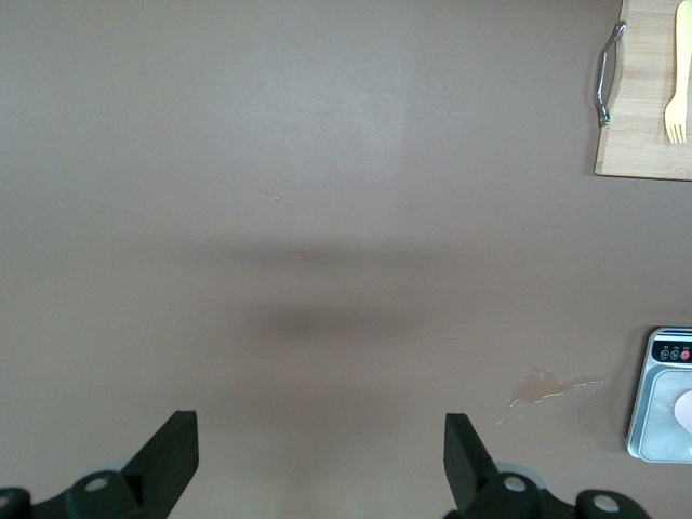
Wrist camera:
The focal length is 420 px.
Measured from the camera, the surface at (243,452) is 0.61 metres away.
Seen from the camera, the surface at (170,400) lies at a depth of 0.58 metres.
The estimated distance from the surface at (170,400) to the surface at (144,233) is 0.24 metres.
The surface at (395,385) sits 0.59 metres from the camera.
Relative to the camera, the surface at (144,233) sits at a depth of 0.53 metres.
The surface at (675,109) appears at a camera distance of 0.51 metres.
